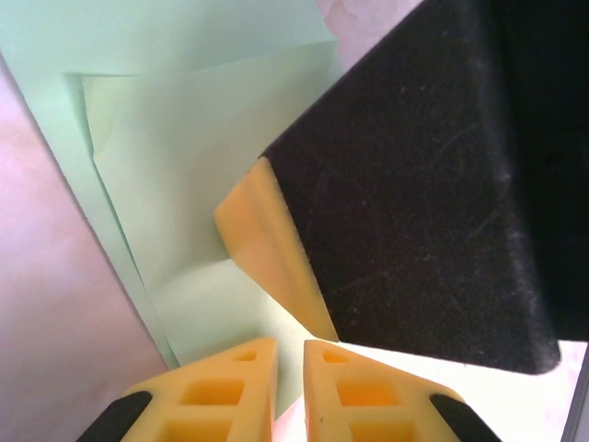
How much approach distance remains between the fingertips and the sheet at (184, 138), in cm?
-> 2.2 cm
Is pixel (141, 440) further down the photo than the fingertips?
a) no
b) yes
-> b) yes
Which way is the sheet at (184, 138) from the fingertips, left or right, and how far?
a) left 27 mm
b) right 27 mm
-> a) left 27 mm
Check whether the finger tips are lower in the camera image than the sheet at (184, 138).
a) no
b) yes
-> b) yes
